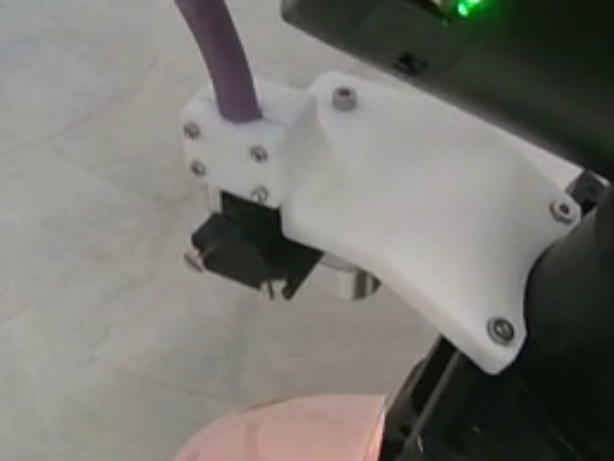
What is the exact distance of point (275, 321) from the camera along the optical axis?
0.299 meters

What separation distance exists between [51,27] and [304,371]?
0.482ft

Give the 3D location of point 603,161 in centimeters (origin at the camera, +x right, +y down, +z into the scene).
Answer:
(4.0, -0.9, 12.4)

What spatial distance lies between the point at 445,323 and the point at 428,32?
0.081 metres

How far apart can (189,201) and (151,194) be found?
1.2 centimetres

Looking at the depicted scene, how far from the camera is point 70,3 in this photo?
35.1cm

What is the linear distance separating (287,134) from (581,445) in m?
0.085

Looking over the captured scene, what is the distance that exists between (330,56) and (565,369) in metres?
0.231

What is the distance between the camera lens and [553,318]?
0.175 metres

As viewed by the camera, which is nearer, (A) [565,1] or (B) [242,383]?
(A) [565,1]

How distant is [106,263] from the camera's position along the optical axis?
0.292m

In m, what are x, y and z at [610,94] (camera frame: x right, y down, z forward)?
(0.037, -0.016, 0.112)

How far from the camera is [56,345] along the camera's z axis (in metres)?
0.272

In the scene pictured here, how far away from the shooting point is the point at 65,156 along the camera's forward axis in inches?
12.27

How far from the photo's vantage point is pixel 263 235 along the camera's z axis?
0.199 meters

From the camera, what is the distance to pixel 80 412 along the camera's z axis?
262 millimetres

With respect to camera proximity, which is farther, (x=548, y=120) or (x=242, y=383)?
(x=242, y=383)

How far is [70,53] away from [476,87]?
0.245 metres

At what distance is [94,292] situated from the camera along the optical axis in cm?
28.5

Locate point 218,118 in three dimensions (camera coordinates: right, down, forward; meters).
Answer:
(-0.017, -0.022, 0.195)
